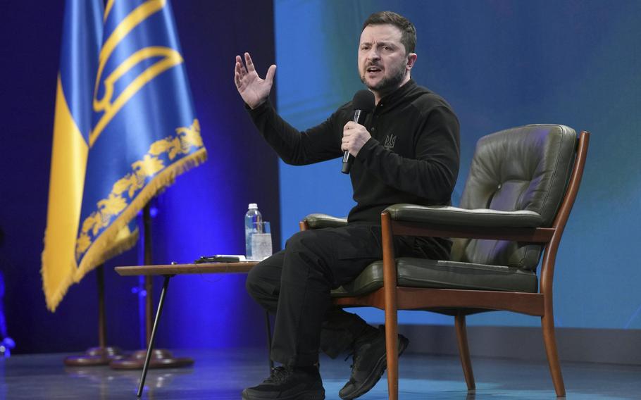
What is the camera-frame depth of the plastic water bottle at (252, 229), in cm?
787.1
